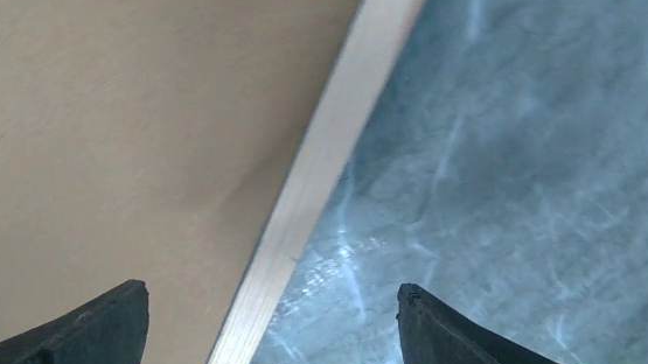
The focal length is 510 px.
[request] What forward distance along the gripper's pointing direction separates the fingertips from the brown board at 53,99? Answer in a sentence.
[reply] The gripper's remaining advance to be level with the brown board at 53,99 is 0.068 metres.
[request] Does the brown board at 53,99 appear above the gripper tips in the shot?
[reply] Yes.
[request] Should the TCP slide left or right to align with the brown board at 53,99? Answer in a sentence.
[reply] To reach the brown board at 53,99, the hand has to go left.
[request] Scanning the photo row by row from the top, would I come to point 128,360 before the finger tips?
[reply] No.
